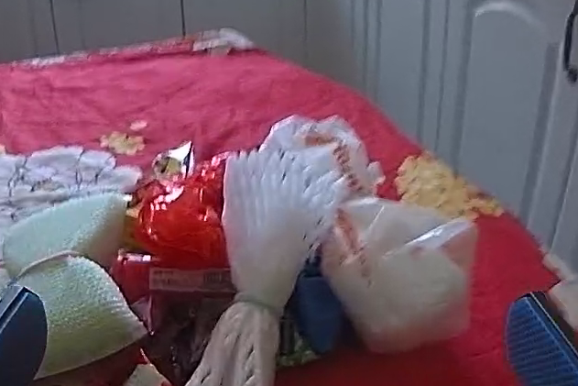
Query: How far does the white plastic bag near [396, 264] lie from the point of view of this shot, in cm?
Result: It's about 24.7 cm away.
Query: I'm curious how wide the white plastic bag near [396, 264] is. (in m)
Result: Looks like 0.070 m.
